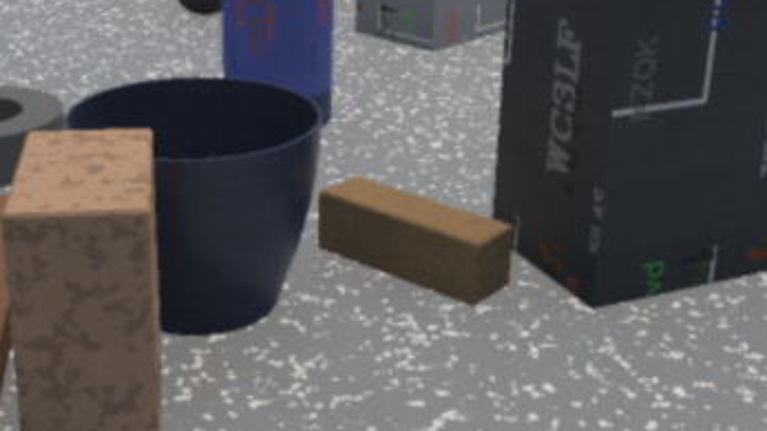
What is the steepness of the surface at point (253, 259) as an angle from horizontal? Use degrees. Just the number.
76
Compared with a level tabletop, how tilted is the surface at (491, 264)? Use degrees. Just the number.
90
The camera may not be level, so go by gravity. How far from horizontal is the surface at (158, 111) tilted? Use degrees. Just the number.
84
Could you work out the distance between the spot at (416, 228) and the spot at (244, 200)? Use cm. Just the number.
6.7
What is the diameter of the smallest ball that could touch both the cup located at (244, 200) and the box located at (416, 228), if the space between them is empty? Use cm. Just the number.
1.8
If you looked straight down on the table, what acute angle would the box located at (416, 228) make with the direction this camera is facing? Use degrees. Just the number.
53
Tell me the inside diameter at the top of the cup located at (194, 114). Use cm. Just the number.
6.8
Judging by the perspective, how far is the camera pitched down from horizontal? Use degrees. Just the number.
24
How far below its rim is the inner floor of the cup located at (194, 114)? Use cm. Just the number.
5.1
